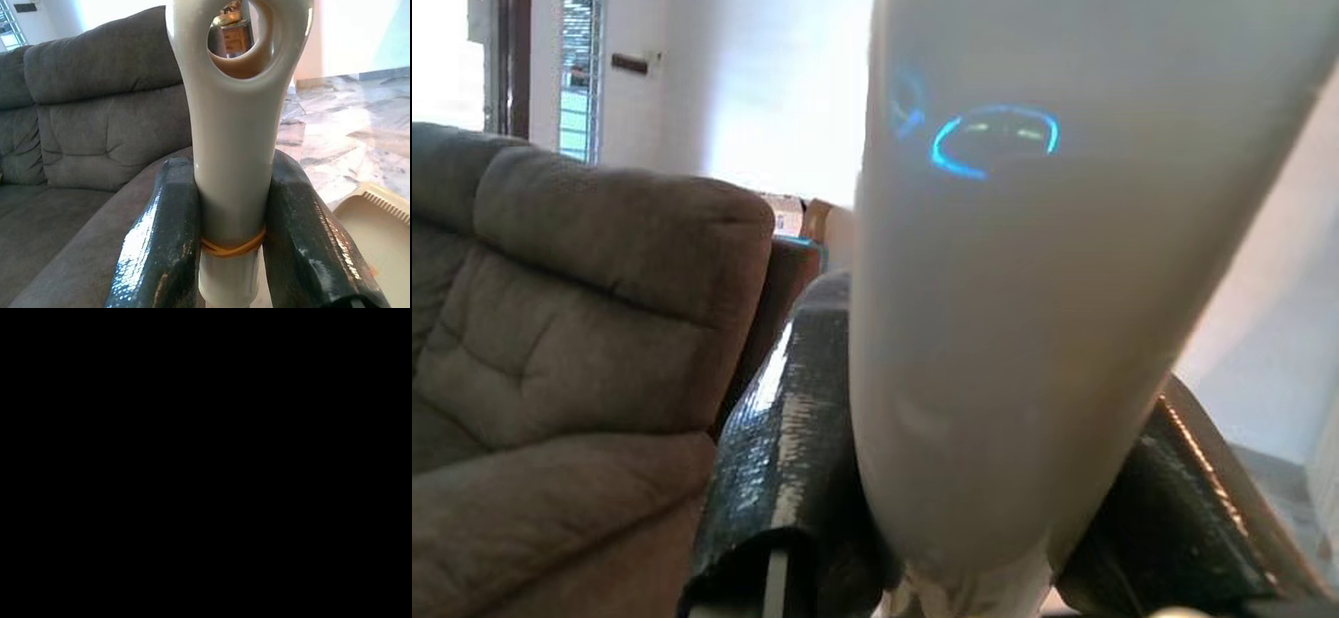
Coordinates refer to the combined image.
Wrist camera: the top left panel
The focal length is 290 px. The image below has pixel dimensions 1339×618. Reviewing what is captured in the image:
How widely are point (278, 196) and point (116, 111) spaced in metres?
0.88

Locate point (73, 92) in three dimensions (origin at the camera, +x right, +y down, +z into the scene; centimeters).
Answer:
(-43.2, -20.3, 94.5)

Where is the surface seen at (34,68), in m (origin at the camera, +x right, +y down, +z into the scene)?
(-0.576, -0.289, 0.973)

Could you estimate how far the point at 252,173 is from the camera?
7.0cm

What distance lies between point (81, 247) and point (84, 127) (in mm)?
506

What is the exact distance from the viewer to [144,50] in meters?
0.82

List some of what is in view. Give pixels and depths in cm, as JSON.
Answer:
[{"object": "white broom handle", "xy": [237, 124], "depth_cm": 6.2}]

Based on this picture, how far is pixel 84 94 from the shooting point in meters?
0.94

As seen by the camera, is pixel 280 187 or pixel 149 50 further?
pixel 149 50

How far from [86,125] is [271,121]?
3.197 ft

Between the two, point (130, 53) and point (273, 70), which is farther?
point (130, 53)

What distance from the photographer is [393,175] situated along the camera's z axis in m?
1.32

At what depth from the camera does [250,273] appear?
93 millimetres

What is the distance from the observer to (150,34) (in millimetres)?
806

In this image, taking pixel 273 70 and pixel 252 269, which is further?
pixel 252 269

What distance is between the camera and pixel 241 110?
0.199ft

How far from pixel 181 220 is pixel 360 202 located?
640 mm

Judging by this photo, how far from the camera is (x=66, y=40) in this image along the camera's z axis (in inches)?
35.81
